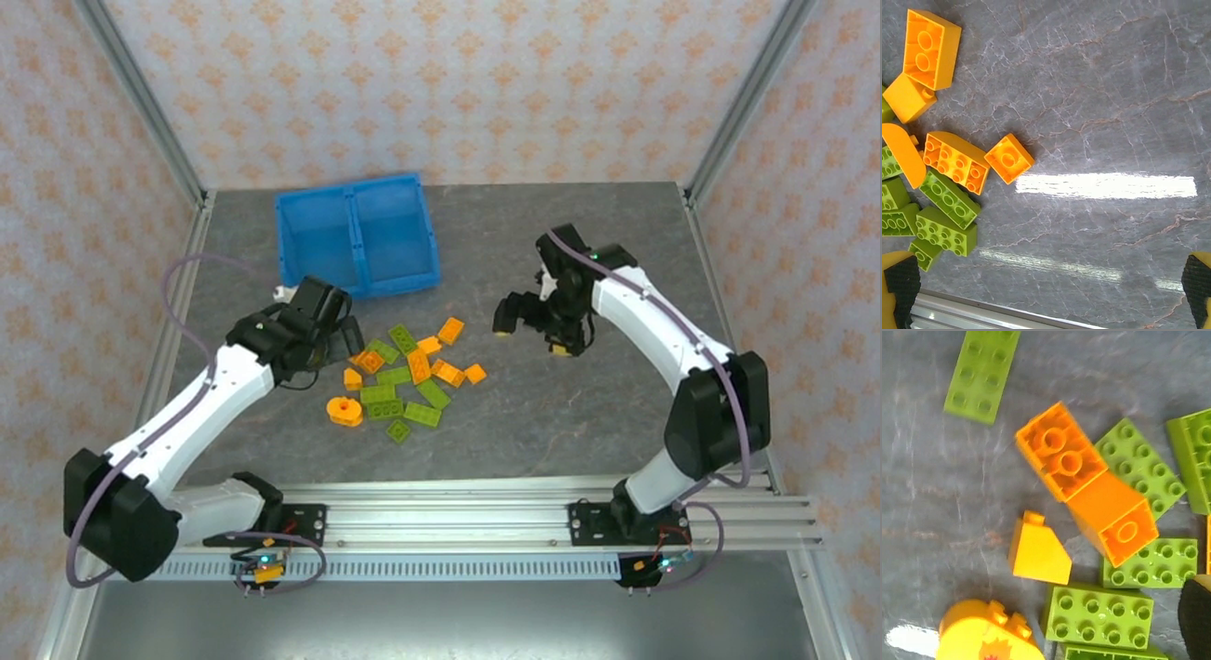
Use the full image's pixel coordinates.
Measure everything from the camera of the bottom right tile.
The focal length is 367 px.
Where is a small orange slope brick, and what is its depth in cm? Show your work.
Location: (1038, 549)
Edge pixels: (1037, 579), (1047, 526)
Size in the image = sqrt((1047 - 1037)**2 + (579 - 526)**2) = 54 px
True size ~ 2.9 cm
Depth = focal length * true size / size in the image = 367 * 2.9 / 54 = 19.7 cm
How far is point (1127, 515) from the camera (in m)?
0.202
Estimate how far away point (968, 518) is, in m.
0.227
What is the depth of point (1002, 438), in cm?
23.2
